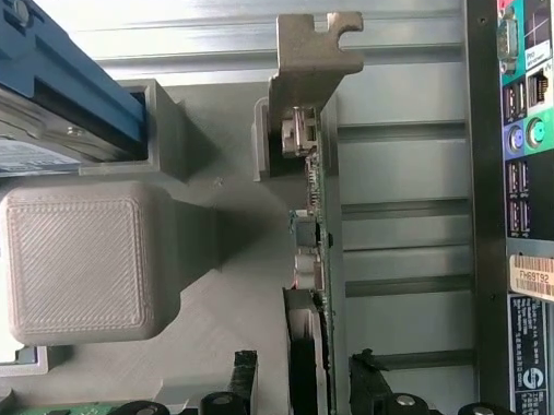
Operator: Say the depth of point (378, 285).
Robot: about 0.220 metres
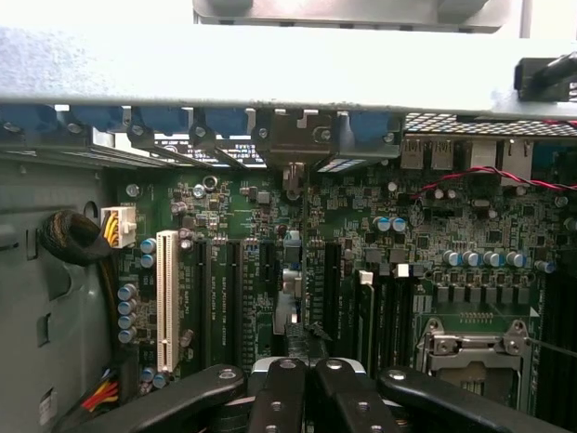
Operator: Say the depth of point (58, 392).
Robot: about 0.183 metres
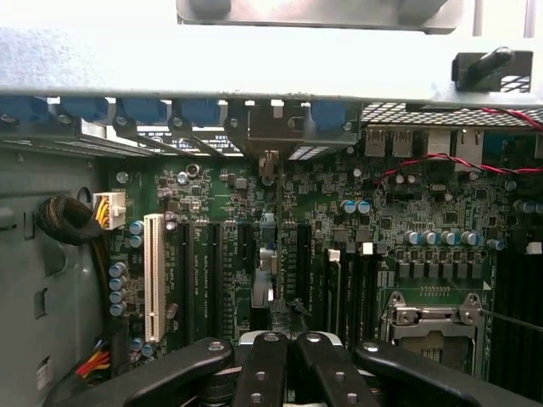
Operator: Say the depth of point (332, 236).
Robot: about 0.234 metres
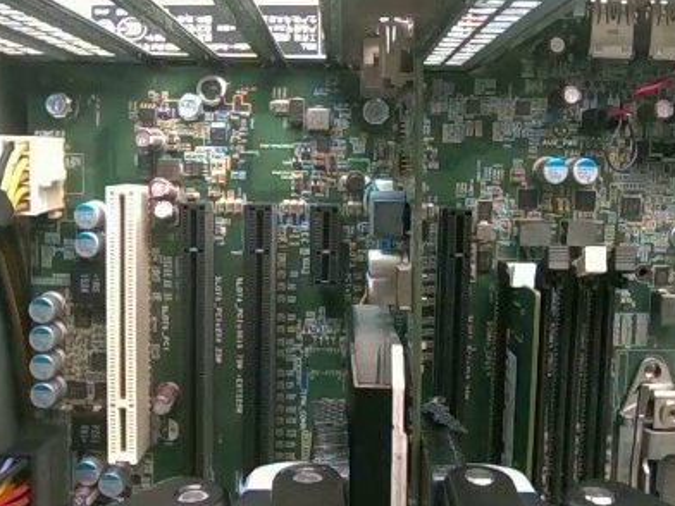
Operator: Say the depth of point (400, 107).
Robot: about 0.212 metres
